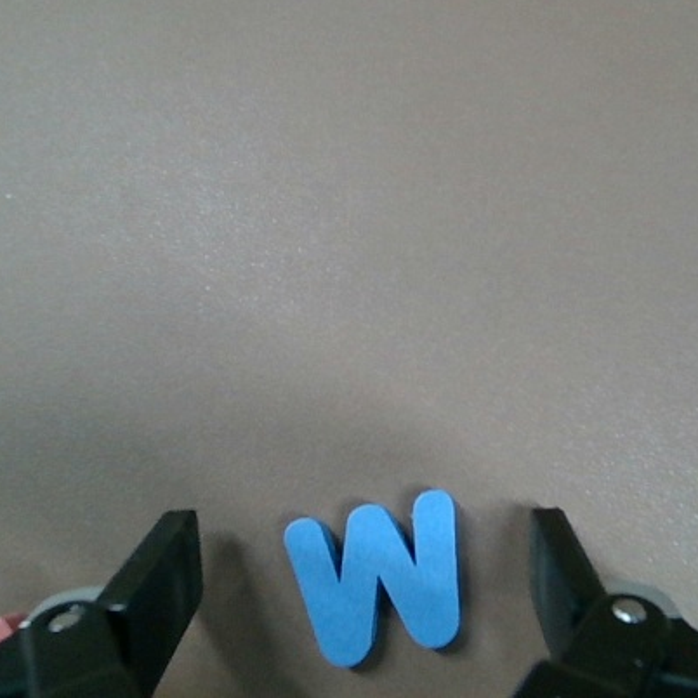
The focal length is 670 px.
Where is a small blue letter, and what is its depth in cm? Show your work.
Position in the image: (422, 586)
Edges: (304, 598), (457, 564)
Apparent size = √((457 - 304)² + (598 - 564)²) = 157 px
Physical size ≈ 3.4 cm
Distance from the camera = focal length · physical size / apparent size = 670 · 3.4 / 157 = 14.5 cm
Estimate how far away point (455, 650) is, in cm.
14.8
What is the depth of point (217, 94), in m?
0.194
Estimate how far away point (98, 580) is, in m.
0.159
